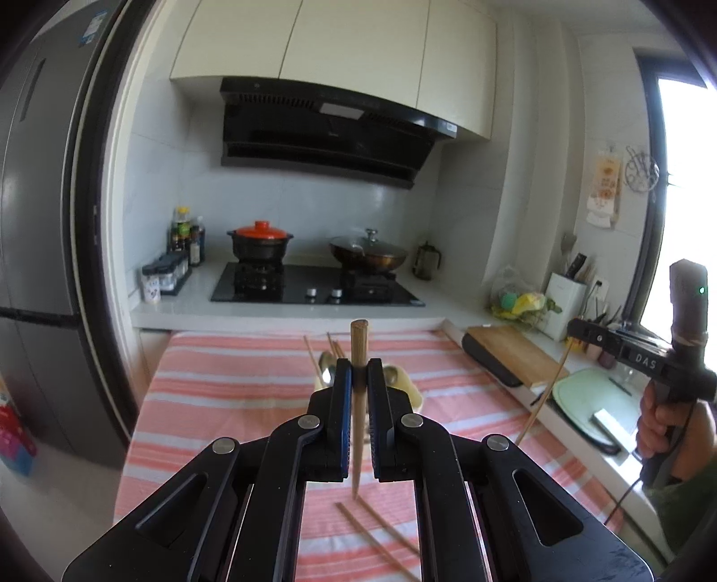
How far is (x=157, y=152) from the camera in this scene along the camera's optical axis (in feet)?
2.12

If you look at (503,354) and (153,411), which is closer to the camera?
(153,411)

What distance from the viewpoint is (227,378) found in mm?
546

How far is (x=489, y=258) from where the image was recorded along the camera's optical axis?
102.0 cm

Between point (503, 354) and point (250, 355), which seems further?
point (503, 354)

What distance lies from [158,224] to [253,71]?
62.1 cm

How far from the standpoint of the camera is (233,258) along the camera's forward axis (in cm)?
118.1

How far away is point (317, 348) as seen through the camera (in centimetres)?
72.8

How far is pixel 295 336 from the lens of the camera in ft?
2.51

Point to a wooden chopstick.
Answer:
(359, 358)

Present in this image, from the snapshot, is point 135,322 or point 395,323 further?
point 395,323

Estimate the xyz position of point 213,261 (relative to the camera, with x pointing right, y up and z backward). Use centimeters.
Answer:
(-64.0, 15.8, -112.0)

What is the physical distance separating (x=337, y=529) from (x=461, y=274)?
110.4 centimetres

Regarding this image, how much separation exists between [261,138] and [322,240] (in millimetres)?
560

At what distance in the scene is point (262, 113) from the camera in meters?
0.82

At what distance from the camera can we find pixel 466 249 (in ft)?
3.75

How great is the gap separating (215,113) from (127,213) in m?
0.69

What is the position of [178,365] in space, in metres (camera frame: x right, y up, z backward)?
(-0.415, -0.162, -0.537)
